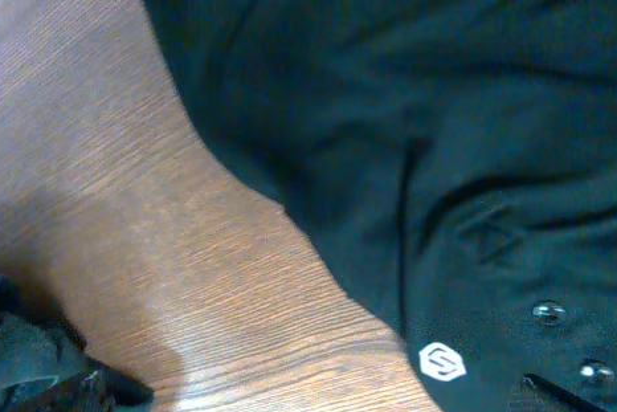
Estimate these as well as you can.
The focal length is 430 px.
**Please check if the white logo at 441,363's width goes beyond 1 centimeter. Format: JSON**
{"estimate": true}

